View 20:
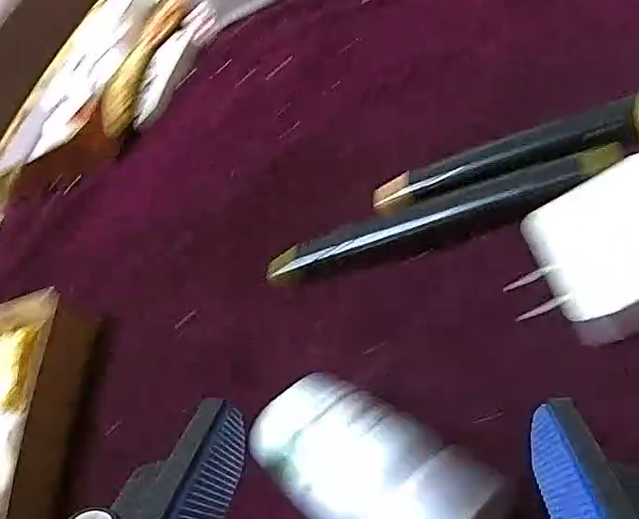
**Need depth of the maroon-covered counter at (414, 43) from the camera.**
Maybe 30.5 centimetres.

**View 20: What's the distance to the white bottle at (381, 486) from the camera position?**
15.0 centimetres.

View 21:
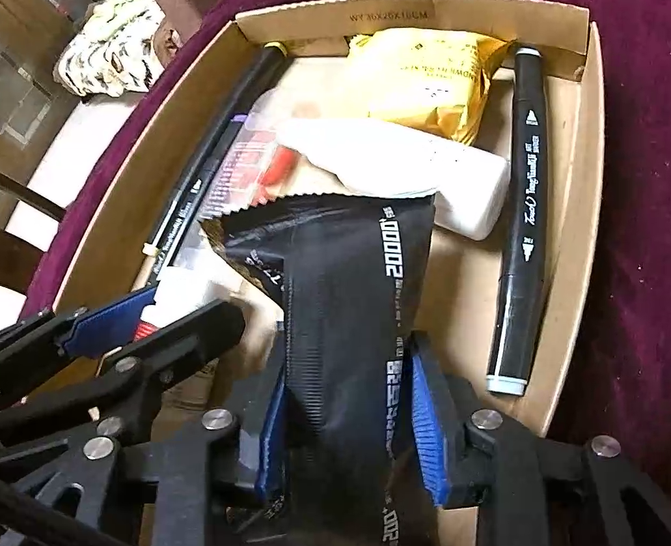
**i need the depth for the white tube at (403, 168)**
Looks like 12.9 centimetres.

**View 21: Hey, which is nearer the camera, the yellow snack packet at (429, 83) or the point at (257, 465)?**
The point at (257, 465) is closest.

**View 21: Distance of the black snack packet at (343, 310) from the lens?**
It's roughly 10.2 centimetres from the lens.

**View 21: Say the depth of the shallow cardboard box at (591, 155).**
Roughly 10.5 centimetres.

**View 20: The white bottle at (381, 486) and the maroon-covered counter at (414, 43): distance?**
The distance is about 24.2 centimetres.

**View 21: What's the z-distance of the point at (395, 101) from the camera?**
Estimated at 14.3 centimetres.

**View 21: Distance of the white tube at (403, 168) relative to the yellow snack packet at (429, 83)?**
It comes to 4.1 centimetres.

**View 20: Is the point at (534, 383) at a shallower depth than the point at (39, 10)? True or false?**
True

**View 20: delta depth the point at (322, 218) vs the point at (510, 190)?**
About 7.3 centimetres.

